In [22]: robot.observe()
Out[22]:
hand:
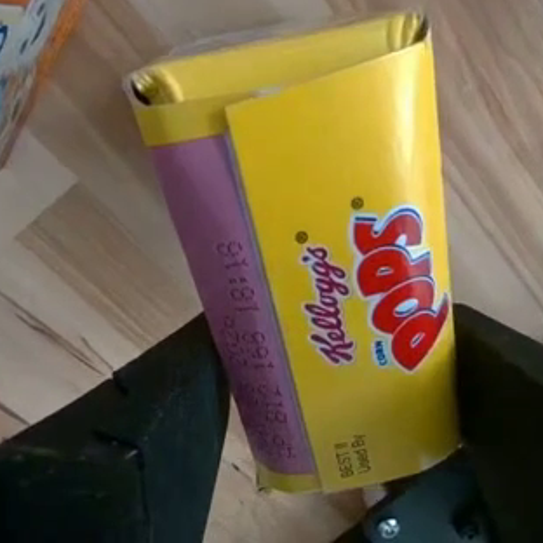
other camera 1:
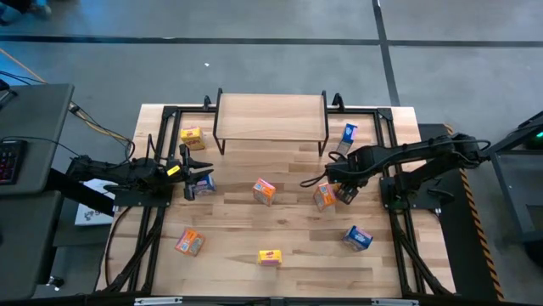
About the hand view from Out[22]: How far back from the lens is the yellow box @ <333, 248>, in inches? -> 3 in
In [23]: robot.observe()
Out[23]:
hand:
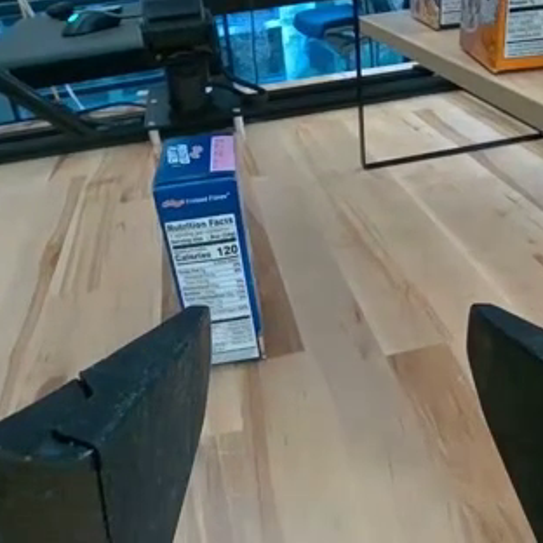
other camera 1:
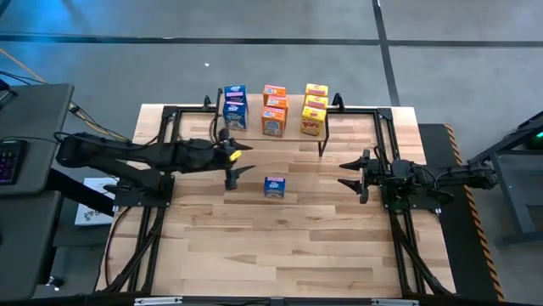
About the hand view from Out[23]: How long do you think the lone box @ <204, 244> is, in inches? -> 5 in
